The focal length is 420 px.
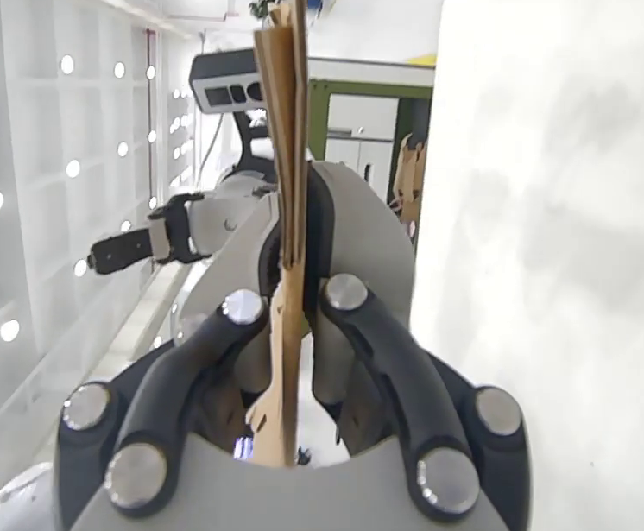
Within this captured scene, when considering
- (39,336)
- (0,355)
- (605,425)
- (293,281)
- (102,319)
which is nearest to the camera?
(293,281)

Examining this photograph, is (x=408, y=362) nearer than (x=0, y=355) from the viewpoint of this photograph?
Yes

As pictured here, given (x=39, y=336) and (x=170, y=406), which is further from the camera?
(x=39, y=336)

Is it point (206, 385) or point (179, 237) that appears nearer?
point (206, 385)

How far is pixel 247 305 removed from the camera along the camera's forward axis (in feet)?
0.28

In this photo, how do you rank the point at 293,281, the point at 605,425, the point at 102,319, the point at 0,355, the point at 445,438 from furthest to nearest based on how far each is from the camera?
1. the point at 102,319
2. the point at 0,355
3. the point at 605,425
4. the point at 293,281
5. the point at 445,438

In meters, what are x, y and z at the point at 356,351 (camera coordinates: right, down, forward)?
(0.006, 0.016, 0.084)

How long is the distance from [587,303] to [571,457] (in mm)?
127

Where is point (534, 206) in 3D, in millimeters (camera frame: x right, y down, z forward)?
(194, -54, 374)

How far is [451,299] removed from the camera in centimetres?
56.6

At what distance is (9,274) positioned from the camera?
4.77 meters

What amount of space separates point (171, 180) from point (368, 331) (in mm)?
8065

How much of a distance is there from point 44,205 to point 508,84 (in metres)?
6.00

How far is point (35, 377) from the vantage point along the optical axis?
17.055 feet

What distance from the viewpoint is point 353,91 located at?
0.90 meters

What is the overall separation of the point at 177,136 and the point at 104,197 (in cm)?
174.2

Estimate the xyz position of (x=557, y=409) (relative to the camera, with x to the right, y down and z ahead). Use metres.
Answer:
(0.197, 0.120, 0.367)

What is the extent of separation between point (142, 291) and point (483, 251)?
761.4 cm

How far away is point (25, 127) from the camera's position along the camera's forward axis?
14.818ft

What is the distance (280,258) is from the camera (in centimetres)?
10.9

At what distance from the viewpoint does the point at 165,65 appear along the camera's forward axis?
22.273ft

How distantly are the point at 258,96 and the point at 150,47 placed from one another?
8.07m

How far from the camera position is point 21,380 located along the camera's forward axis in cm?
508.6
